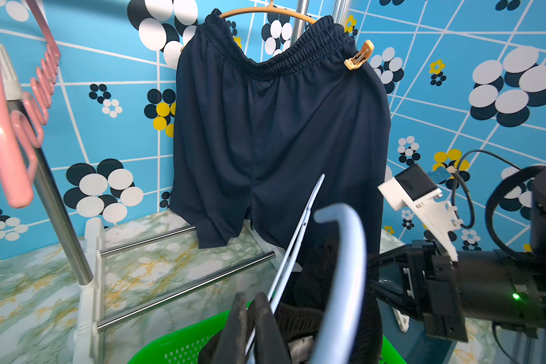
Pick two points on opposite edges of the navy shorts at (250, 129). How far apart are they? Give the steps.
Physical size ≈ 42.7 cm
Edge pixels: (174, 126), (388, 137)
Size in pixels = √((388 − 174)² + (137 − 126)²) = 214 px
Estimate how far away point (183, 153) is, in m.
0.541
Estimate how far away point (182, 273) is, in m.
0.502
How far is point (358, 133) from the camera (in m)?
0.326
